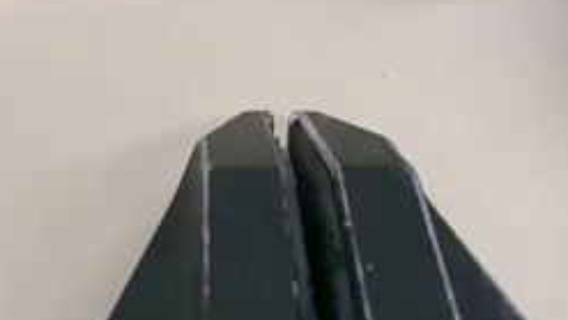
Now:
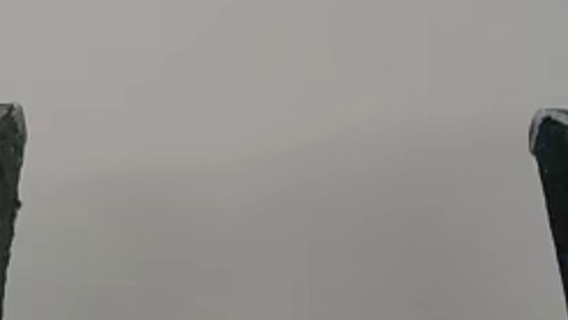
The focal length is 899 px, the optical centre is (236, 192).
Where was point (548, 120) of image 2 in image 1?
on the gripper
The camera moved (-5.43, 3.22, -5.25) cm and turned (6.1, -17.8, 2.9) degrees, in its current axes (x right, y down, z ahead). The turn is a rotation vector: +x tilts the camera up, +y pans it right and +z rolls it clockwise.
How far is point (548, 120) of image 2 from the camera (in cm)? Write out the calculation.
Same point in image 1: it moves with the camera, so can't triangulate
Depth by eye: about 9.7 cm
